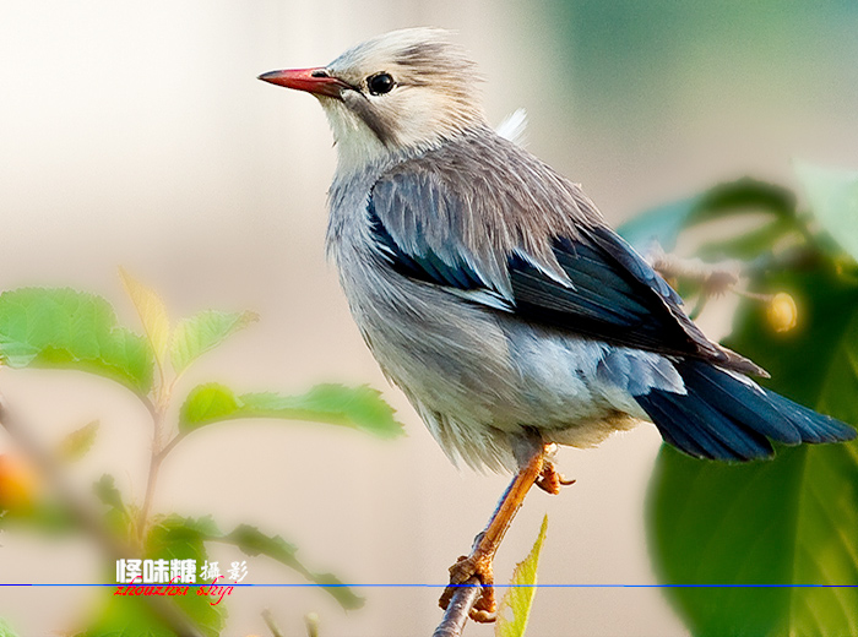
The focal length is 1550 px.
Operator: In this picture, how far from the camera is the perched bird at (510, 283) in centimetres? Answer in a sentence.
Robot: In camera coordinates, the perched bird at (510, 283) has a depth of 48.4 cm.
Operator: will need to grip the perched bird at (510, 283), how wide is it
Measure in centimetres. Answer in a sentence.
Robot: The perched bird at (510, 283) measures 8.3 cm across.
